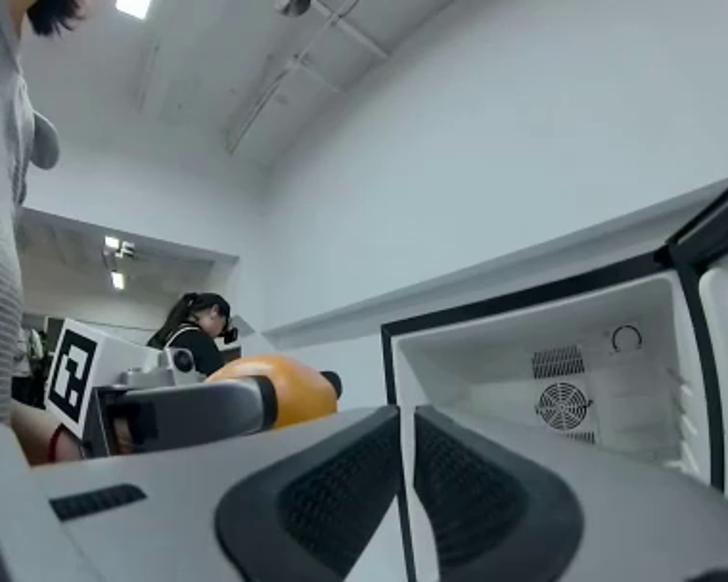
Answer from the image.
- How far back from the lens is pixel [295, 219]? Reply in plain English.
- Measured from the camera, pixel [295, 219] is 83.4 in away.
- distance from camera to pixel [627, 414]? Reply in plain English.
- The distance from the camera to pixel [627, 414] comes out to 13.0 in.
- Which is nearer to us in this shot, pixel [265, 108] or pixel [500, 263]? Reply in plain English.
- Of the two, pixel [265, 108] and pixel [500, 263], the one nearest the camera is pixel [500, 263].
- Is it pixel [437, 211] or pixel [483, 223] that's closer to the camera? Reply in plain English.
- In this photo, of pixel [437, 211] and pixel [483, 223], the one closer to the camera is pixel [483, 223].
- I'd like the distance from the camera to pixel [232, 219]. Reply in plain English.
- The estimated depth of pixel [232, 219] from the camera is 97.4 in.
